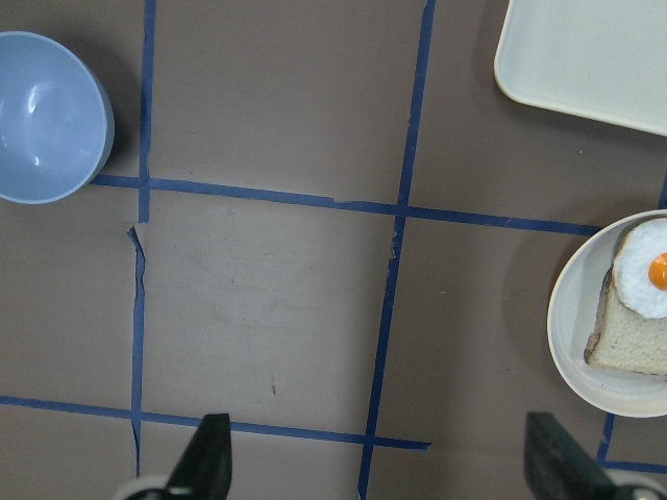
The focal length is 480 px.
### To tow the plate at column 621, row 393 closer to the centre of the photo, which side of it should the rope be tied to, left or right?
Left.

### In photo terms, if a rope tied to the plate at column 621, row 393 is pulled rightwards, does the plate at column 621, row 393 move toward the centre or away from the centre?
Away from the centre.

